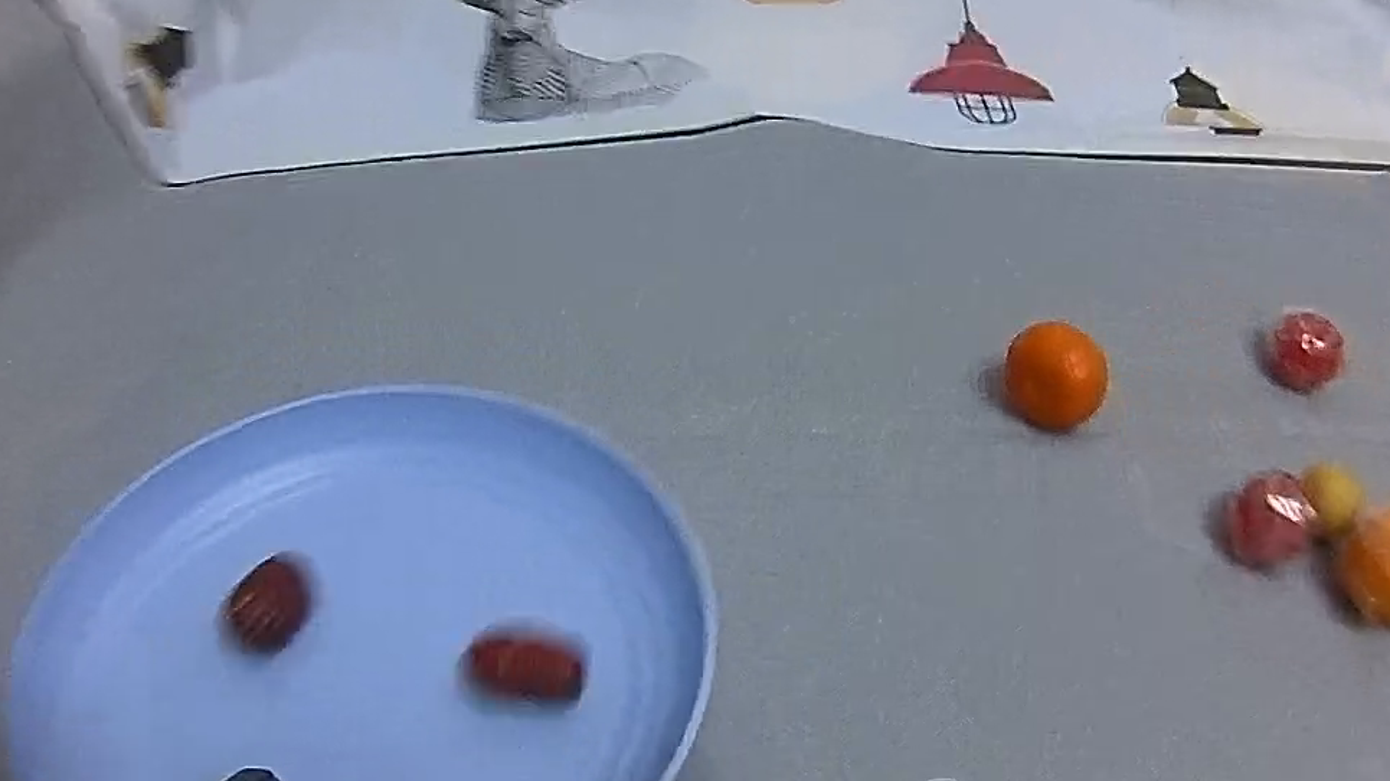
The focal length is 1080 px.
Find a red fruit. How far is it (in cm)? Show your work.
Location: (526, 666)
Edge pixels: (464, 659), (584, 672)
Size in the image = sqrt((584 - 464)^2 + (672 - 659)^2) = 121 px
Real size: about 3.3 cm
Depth = focal length * real size / size in the image = 1080 * 3.3 / 121 = 29.5 cm
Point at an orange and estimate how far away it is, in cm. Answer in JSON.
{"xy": [1055, 366], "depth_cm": 34.2}
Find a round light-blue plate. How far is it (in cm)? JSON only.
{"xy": [438, 516], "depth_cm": 33.2}
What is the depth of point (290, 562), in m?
0.312
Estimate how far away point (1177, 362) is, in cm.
37.5
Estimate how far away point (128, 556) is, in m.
0.317
